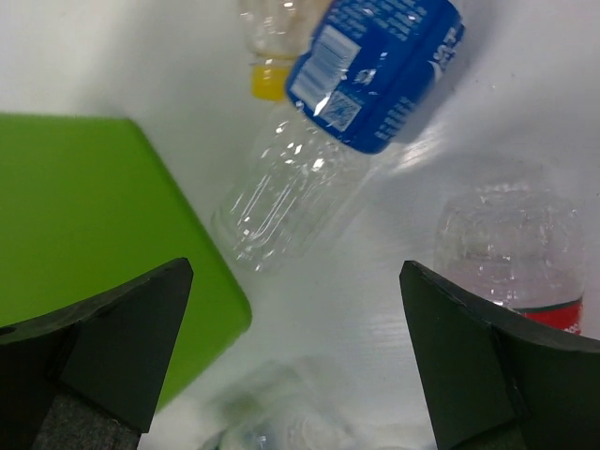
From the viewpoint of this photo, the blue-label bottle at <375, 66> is 15.3cm away.
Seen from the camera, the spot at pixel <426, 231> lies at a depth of 22.0cm.
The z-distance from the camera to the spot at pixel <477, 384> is 8.2cm.
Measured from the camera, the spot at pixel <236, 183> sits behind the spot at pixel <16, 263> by 6.9cm.
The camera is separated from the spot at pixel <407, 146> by 21.4cm.
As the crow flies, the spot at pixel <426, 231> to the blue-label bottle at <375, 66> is 10.6cm.
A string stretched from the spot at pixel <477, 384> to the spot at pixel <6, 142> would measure 30.9cm.
